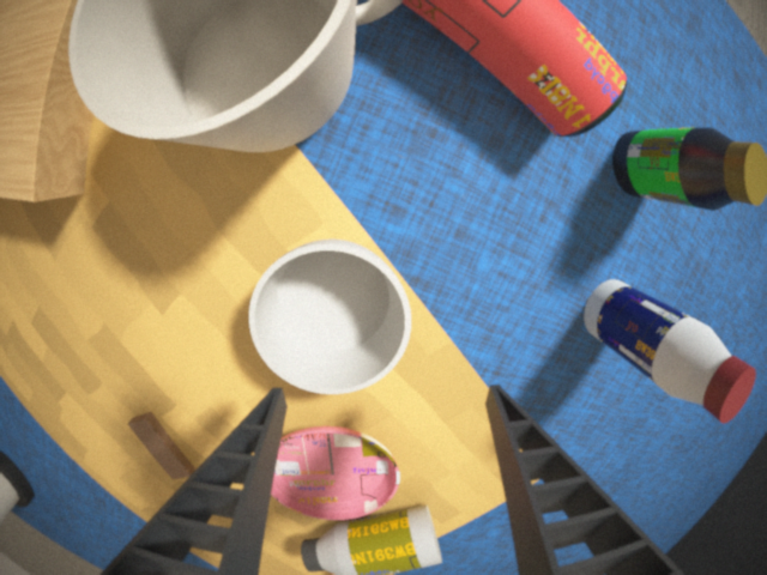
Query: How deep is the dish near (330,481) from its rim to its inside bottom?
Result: 1.2 cm
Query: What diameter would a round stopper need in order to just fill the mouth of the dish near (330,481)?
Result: 9.1 cm
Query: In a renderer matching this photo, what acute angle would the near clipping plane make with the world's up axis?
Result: 72 degrees
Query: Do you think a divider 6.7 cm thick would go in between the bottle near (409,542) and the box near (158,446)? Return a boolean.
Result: true
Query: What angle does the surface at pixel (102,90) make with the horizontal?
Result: 90 degrees
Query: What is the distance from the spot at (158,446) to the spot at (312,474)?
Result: 11.6 cm
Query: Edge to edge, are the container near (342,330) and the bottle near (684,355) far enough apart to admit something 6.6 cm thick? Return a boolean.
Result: true
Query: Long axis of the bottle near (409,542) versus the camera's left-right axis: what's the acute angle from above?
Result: 15 degrees
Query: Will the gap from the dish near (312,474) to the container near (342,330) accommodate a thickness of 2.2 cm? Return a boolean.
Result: true
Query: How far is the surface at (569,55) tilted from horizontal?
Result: 15 degrees
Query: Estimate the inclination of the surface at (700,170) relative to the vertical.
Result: 26 degrees
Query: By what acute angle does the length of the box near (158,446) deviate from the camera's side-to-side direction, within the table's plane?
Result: 69 degrees
